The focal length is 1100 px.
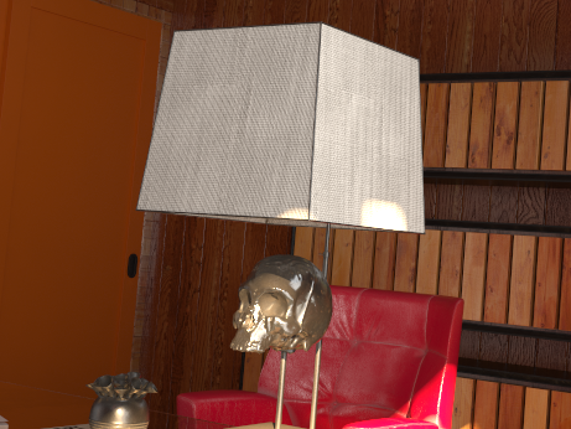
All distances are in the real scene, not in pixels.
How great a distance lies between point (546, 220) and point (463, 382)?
70 centimetres

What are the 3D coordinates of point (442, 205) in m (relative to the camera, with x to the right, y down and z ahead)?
(0.62, -0.04, 4.32)

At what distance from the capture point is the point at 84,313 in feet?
16.3

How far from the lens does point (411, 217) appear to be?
1681 millimetres

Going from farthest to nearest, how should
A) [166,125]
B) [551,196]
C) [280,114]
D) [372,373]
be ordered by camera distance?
[551,196]
[372,373]
[166,125]
[280,114]

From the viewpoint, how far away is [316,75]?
149 centimetres

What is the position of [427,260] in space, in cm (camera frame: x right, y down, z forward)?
(52, 17, 399)

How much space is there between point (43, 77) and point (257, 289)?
3.28m

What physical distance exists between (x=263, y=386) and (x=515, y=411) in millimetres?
1033

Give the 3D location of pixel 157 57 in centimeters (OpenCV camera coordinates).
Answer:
(-60, -74, 522)

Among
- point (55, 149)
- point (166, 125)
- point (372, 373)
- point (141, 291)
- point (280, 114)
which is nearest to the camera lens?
point (280, 114)

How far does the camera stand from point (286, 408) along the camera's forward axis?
3146 mm

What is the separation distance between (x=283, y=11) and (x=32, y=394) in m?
2.51

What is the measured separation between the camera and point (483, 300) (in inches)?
152

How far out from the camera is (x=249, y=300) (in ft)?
5.50

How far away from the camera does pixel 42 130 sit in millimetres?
4710

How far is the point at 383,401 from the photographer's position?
10.4 ft

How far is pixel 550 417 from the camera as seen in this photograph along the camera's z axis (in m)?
3.66

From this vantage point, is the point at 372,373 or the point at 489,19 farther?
the point at 489,19

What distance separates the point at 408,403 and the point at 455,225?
106 centimetres

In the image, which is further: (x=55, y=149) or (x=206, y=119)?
(x=55, y=149)

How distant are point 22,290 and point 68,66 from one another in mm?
975

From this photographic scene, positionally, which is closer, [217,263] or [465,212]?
[465,212]
